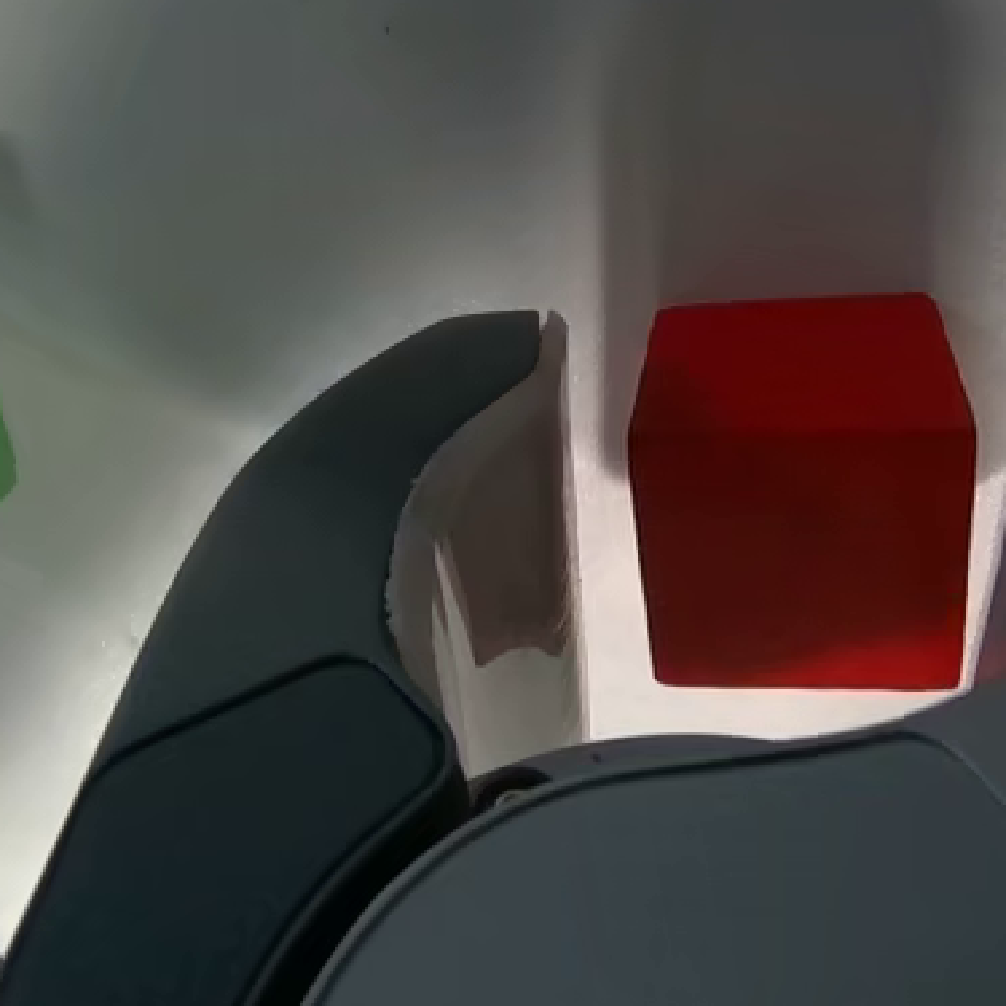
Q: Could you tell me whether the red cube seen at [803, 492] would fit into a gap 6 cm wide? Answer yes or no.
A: Yes.
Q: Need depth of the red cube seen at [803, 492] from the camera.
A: 4.7 in.
